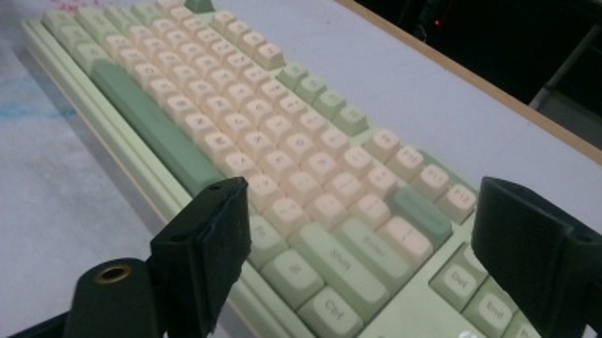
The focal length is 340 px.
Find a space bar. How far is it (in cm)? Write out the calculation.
Location: (177, 153)
Edges: (141, 137), (165, 115)
Apparent span = √((165 - 141)² + (137 - 115)²) = 33 px
True span ≈ 1.7 cm
Distance = focal length × true span / apparent span = 340 × 1.7 / 33 = 17.5 cm
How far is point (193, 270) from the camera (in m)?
0.066
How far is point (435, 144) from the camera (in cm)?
30.1
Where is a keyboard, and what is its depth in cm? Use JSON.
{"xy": [368, 299], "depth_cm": 14.3}
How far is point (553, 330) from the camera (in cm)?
7.2
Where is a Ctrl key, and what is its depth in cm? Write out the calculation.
Location: (329, 316)
Edges: (316, 334), (346, 304)
Apparent span = √((346 - 316)² + (334 - 304)²) = 42 px
True span ≈ 1.6 cm
Distance = focal length × true span / apparent span = 340 × 1.6 / 42 = 13.0 cm
